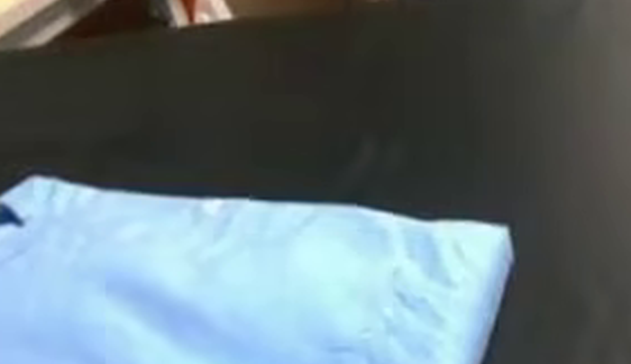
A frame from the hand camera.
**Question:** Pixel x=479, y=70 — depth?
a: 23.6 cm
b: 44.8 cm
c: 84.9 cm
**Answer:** b: 44.8 cm

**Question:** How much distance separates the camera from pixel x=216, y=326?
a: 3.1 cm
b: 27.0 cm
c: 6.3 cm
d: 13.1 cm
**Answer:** b: 27.0 cm

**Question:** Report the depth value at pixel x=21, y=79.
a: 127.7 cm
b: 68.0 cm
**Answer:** b: 68.0 cm

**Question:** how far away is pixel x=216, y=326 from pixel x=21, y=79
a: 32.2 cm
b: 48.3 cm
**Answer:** b: 48.3 cm

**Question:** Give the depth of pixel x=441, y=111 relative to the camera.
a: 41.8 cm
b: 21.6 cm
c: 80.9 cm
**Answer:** a: 41.8 cm

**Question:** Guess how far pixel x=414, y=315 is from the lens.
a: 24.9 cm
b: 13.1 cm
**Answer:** a: 24.9 cm

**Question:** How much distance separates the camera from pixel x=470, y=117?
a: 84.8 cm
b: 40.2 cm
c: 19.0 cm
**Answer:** b: 40.2 cm

